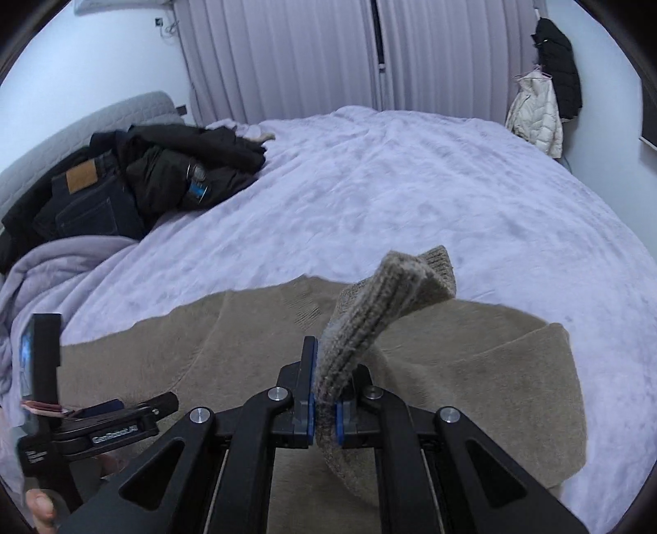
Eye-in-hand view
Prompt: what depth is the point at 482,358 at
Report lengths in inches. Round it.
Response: 8 inches

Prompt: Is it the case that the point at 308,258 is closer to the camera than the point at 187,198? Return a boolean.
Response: True

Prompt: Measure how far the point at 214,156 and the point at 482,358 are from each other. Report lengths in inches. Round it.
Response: 24 inches

